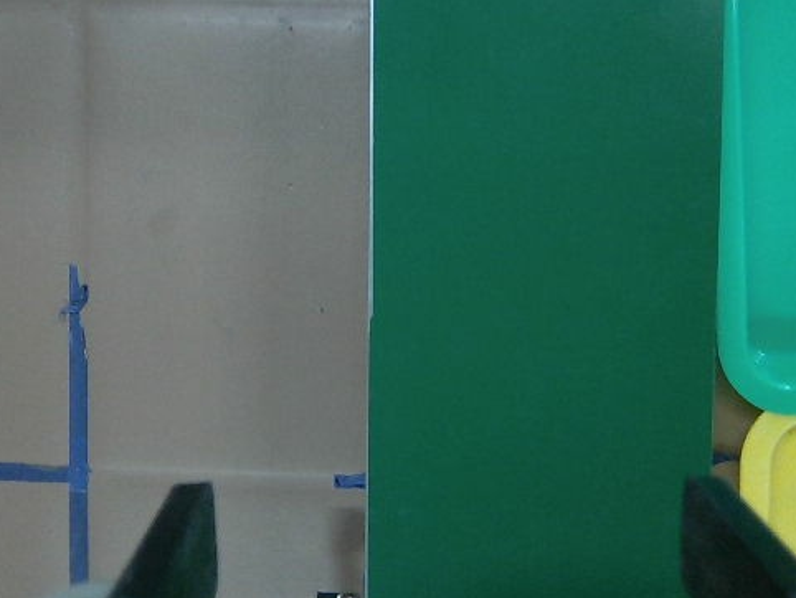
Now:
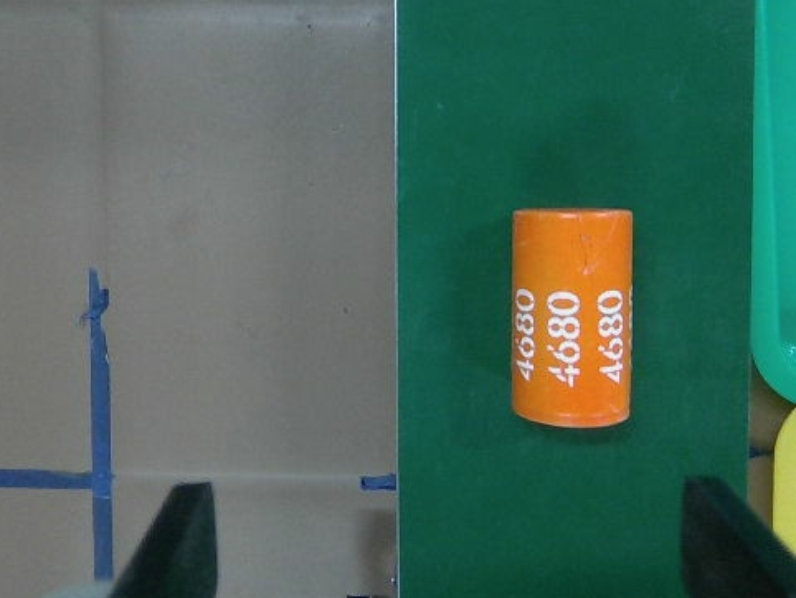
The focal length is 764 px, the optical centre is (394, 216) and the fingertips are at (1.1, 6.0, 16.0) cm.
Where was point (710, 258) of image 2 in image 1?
[677, 265]
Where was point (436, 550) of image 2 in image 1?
[404, 549]
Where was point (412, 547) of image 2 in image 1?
[379, 545]
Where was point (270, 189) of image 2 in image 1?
[248, 188]
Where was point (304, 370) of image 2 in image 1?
[280, 369]
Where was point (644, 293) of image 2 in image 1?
[612, 300]
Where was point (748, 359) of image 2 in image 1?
[714, 366]
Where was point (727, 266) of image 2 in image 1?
[693, 273]
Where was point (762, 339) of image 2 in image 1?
[729, 343]
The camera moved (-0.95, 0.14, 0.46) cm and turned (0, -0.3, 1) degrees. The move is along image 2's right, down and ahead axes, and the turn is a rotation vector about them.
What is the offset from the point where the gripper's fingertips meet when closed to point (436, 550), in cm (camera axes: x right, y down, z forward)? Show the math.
Same point in image 1: (404, 549)
Lens distortion: small
Corrected for the turn = (404, 549) rotated by (0, 0.3, -1) degrees = (414, 549)
Parallax in x = 414 - 436 = -22 px
Pixels from centre = 414 - 394 = 20 px
Depth = (focal length * move right - pixels from centre * move ahead) / parallax = (764 * (-0.95) - 20 * 0.46) / (-22) = (-725.8 - 9.2) / (-22) = -735 / (-22) = 33.4 cm
Right of the camera = (x - centre x) * depth / focal length = (436 - 394) * 33.4 / 764 = 1.8 cm
Down from the camera = (y - centre y) * depth / focal length = (550 - 216) * 33.4 / 764 = 14.6 cm
From the fingertips = (right, down, depth) - fingertips = (1.8, 14.6, 33.4) - (1.1, 6.0, 16.0) = (0.7, 8.6, 17.4) cm
Would the fingertips close on that exact spot? no
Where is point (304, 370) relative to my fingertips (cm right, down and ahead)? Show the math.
Same point in image 1: (280, 369)
Lens distortion: small
Corrected for the turn = (280, 369) rotated by (0, 0.3, -1) degrees = (287, 371)
Parallax in x = 287 - 304 = -17 px
Pixels from centre = 287 - 394 = -107 px
Depth = (focal length * move right - pixels from centre * move ahead) / parallax = (764 * (-0.95) - (-107) * 0.46) / (-17) = (-725.8 - (-49.22)) / (-17) = -676.58 / (-17) = 39.8 cm
Right of the camera = (x - centre x) * depth / focal length = (304 - 394) * 39.8 / 764 = -4.7 cm
Down from the camera = (y - centre y) * depth / focal length = (370 - 216) * 39.8 / 764 = 8.0 cm
From the fingertips = (right, down, depth) - fingertips = (-4.7, 8.0, 39.8) - (1.1, 6.0, 16.0) = (-5.8, 2.0, 23.8) cm
Would the fingertips close on that exact spot? no
